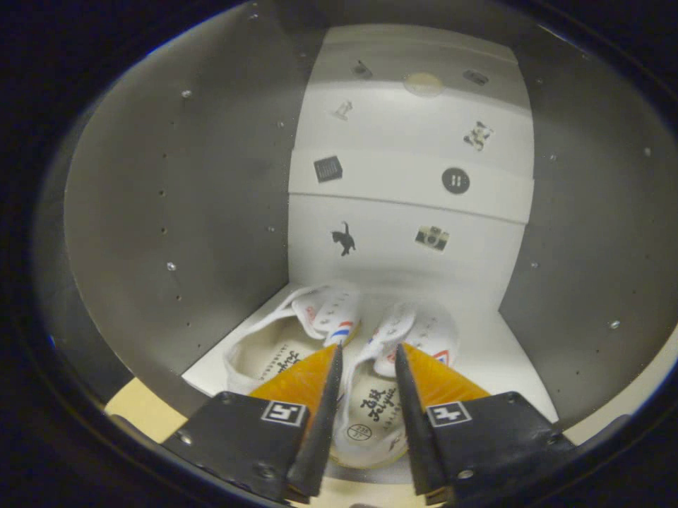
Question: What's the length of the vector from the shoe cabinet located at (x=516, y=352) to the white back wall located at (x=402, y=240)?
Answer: Looks like 9.2 inches.

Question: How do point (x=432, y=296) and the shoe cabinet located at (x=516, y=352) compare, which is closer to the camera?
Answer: The shoe cabinet located at (x=516, y=352) is nearer the lens.

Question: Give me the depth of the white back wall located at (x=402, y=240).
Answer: Around 12.2 inches.

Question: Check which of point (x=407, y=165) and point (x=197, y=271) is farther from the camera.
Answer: I think point (x=407, y=165).

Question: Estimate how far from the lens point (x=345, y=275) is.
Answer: Approximately 13.7 inches.

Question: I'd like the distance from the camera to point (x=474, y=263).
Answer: Somewhere near 11.5 inches.

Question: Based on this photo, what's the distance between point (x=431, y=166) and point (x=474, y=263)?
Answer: They're about 6.7 inches apart.

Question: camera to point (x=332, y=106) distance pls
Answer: Its depth is about 10.8 inches.

